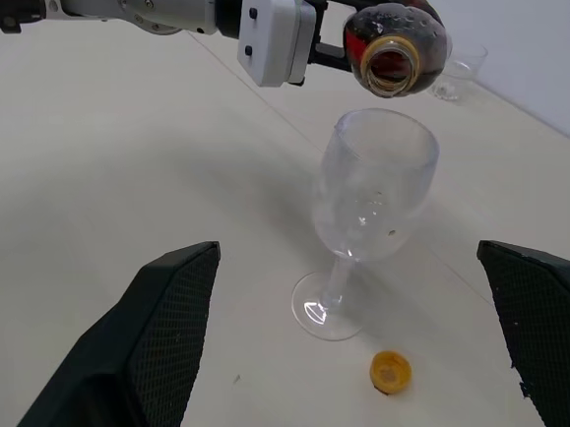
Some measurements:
The yellow cap is approximately 29 mm in width.
Comparing the bottle and the yellow cap, the smaller distance from the camera belongs to the bottle.
The estimated width of the bottle is 56 mm.
